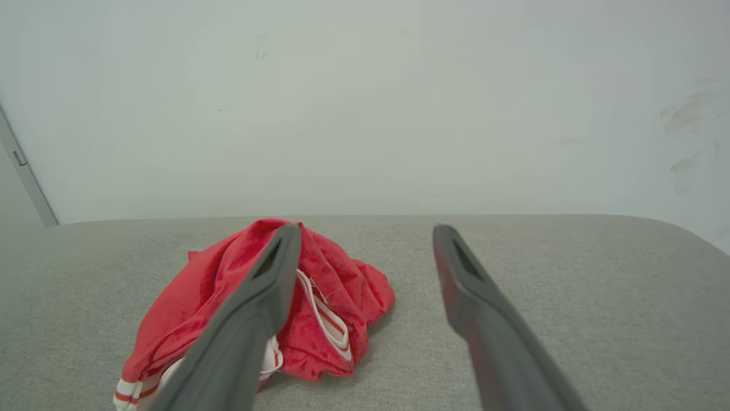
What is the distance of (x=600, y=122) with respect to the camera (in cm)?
57.8

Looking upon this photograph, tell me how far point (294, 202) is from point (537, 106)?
1.641 ft

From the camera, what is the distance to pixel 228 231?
1.638ft

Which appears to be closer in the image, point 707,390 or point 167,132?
point 707,390

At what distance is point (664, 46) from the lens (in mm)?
521

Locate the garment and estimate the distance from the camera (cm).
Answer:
[193,307], 23.8 cm

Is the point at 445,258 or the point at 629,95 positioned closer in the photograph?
the point at 445,258

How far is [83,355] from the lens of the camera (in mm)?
283

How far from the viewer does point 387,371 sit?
9.80 inches

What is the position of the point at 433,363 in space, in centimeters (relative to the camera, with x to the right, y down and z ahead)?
(5.2, 12.1, 25.3)

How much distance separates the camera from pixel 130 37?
25.27 inches

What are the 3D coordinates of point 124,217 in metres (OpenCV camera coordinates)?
(-0.601, 0.029, 0.821)

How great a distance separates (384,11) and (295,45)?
0.166 m

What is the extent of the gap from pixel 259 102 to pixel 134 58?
0.885 feet

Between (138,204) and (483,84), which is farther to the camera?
(138,204)

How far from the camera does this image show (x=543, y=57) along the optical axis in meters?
0.554

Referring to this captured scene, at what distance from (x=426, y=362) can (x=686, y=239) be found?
0.390 m

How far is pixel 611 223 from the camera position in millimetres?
450
